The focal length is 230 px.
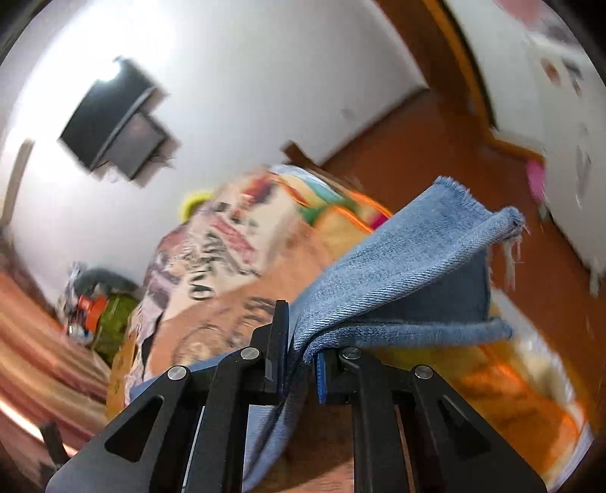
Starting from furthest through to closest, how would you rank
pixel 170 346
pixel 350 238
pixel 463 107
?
pixel 463 107 → pixel 170 346 → pixel 350 238

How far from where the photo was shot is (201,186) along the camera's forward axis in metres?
1.505

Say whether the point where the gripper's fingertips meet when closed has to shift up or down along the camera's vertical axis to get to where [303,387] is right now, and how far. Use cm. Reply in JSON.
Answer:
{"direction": "down", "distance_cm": 2.0}

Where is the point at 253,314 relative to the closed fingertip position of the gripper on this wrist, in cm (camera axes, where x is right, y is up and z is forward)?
(-7.2, -6.8, 24.5)

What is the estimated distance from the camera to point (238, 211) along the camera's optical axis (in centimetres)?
57.7

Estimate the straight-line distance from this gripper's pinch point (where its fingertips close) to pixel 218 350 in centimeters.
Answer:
27.4

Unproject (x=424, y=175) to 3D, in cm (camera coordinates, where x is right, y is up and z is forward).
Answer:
(65.3, 38.9, 102.0)

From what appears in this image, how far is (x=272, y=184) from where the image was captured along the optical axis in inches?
21.26

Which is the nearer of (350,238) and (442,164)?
(350,238)

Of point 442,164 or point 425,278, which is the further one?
point 442,164

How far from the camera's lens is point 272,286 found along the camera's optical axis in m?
0.408

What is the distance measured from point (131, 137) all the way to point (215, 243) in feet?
3.924

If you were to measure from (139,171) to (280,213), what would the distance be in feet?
4.688

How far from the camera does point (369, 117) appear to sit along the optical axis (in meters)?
1.588

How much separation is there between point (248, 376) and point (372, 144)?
1.733 m

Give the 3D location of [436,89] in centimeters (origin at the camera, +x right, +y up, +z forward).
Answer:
(118.3, 137.3, 136.1)

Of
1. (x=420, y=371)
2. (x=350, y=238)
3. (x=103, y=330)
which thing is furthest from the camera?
(x=103, y=330)

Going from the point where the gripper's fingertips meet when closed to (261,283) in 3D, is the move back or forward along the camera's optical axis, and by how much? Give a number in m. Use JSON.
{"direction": "forward", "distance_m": 0.306}

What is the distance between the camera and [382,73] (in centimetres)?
139.6

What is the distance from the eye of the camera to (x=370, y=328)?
0.290 feet

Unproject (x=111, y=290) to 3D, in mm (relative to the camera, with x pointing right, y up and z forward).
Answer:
(-1509, -313, 1457)

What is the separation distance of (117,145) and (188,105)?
551 millimetres

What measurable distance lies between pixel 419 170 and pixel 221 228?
40.57 inches

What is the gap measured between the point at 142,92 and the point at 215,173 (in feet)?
2.647

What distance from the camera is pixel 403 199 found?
1.030 meters

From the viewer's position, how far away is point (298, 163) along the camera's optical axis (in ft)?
3.203

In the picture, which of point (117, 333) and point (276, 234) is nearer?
point (276, 234)
